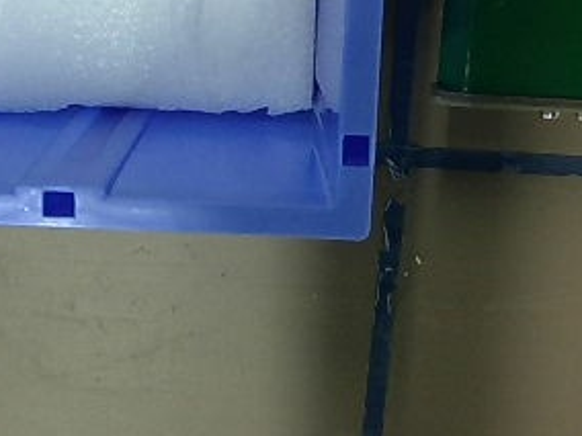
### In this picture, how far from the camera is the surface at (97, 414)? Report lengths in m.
0.478 meters

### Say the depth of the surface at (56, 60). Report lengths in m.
0.390 meters

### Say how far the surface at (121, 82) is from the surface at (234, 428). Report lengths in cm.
18.9 centimeters

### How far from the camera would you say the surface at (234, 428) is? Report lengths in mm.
483 millimeters

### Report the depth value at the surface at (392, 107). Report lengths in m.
0.436 meters

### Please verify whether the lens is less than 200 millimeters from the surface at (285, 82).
No

